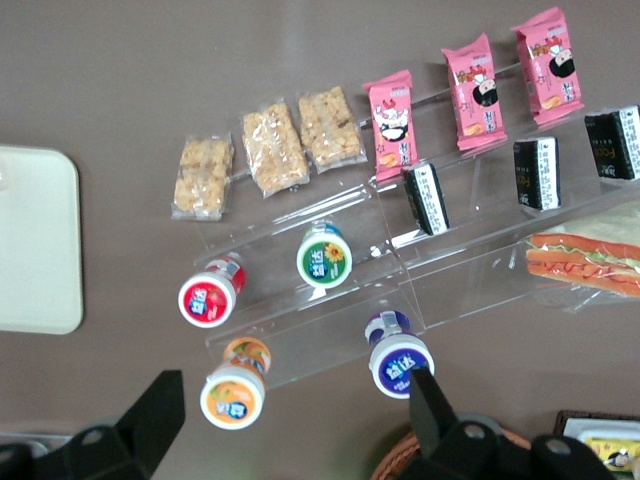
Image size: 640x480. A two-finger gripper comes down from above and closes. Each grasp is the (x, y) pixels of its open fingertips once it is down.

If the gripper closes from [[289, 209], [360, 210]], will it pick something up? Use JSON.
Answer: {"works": false, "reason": "misses"}

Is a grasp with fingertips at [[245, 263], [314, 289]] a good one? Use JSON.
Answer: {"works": false, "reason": "slips"}

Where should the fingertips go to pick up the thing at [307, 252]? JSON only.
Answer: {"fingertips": [[290, 254], [359, 255]]}

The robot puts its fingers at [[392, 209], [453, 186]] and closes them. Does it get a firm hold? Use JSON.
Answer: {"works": true}

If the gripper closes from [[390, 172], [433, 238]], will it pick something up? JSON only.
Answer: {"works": true}

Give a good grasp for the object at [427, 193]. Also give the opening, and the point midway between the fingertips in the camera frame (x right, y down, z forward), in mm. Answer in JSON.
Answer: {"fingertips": [[400, 205], [445, 191]], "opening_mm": 52, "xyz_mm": [109, -46, 427]}

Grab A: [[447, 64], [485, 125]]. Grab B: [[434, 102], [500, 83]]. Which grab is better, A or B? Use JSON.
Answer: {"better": "B", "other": "too_narrow"}

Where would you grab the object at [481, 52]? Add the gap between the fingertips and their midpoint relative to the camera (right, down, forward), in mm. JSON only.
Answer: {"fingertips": [[432, 104], [502, 86]], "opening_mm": 90, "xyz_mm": [178, -182, 479]}

